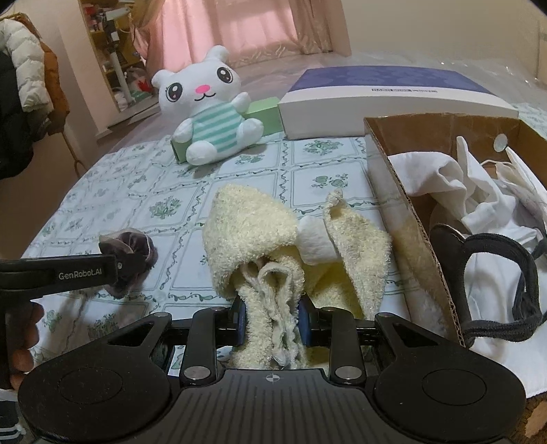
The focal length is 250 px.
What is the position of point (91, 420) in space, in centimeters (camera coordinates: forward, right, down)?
(3.0, -3.7, 3.9)

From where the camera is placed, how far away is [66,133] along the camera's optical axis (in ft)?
3.455

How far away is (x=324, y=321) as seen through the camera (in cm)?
9.2

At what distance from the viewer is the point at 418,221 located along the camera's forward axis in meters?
0.111

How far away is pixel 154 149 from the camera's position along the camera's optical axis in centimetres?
48.8

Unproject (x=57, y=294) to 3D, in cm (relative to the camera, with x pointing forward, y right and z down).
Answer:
(22.0, -25.7, 8.2)

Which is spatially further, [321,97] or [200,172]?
[200,172]

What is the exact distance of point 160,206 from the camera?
307mm

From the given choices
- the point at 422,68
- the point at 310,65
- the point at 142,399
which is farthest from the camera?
the point at 310,65

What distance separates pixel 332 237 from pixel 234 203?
55 mm

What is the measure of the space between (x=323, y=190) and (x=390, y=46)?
1091mm

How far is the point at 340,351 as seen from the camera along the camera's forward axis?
65mm

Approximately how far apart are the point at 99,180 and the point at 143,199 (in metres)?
0.219

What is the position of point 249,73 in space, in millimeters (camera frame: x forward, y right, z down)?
(1177, -121, -771)

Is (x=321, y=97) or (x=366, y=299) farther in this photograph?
(x=321, y=97)

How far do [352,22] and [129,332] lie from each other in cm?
125.2

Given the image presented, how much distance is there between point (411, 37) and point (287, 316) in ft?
4.244

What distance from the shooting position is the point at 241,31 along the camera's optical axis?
1474 mm

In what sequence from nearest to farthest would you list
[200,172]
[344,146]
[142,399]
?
1. [142,399]
2. [344,146]
3. [200,172]

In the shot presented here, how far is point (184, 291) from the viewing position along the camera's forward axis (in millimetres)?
195

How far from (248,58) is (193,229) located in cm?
180.3

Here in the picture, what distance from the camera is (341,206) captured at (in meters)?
0.132

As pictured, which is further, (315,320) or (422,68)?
(422,68)
